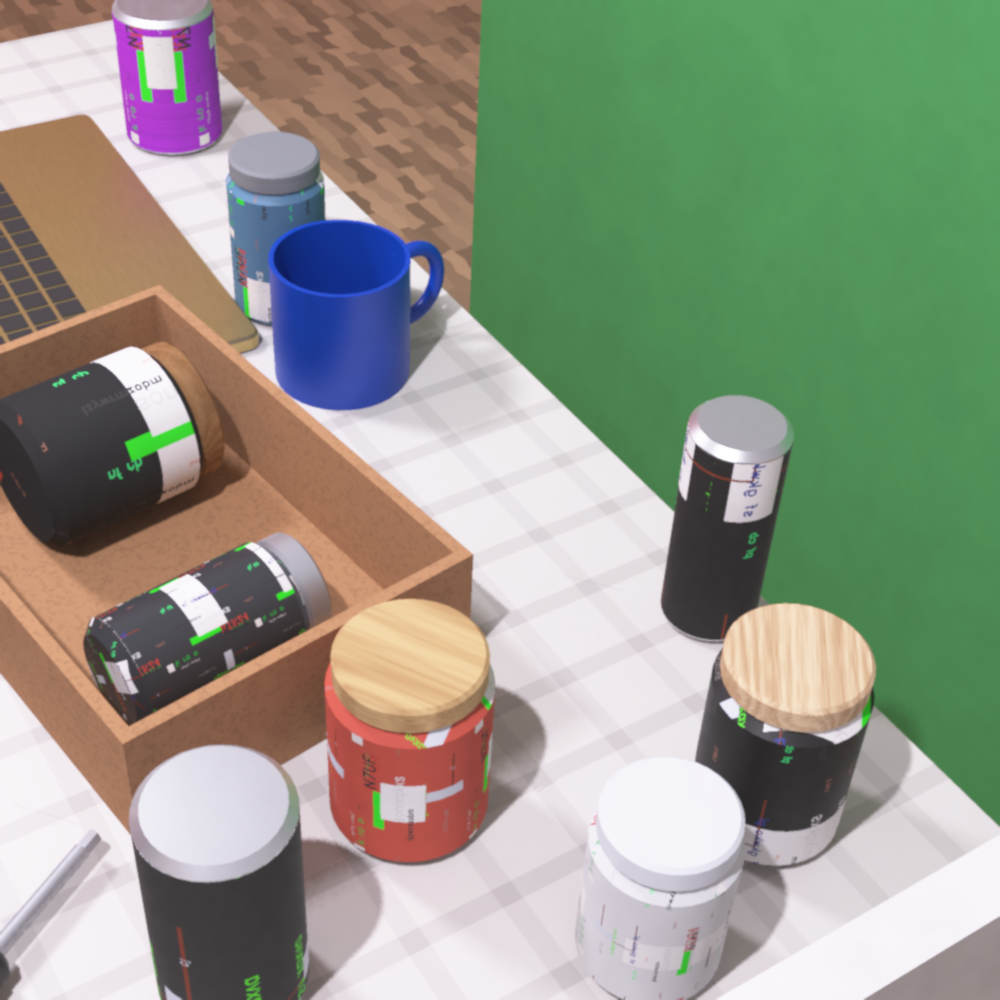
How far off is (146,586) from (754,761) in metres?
0.356

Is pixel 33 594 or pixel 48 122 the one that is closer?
pixel 33 594

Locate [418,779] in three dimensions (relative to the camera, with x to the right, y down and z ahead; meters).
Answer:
(-0.036, 0.124, 0.708)

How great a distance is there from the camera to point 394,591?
783mm

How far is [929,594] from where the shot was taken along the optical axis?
4.358 feet

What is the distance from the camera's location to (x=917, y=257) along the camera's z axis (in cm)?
121.0

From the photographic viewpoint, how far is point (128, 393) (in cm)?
87.2

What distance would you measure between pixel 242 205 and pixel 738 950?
1.820 feet

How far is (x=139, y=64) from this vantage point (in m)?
1.184

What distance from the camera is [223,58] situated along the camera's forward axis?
9.701 feet

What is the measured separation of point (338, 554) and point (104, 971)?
28.0 centimetres

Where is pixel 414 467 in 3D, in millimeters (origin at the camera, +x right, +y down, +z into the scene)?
(-52, -20, 970)

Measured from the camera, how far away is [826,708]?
69.0 cm

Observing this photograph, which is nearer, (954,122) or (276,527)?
(276,527)

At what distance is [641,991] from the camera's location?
0.691 m

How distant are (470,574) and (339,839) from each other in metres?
0.147

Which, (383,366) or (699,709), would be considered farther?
(383,366)

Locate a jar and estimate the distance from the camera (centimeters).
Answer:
[204, 624], 78.2 centimeters
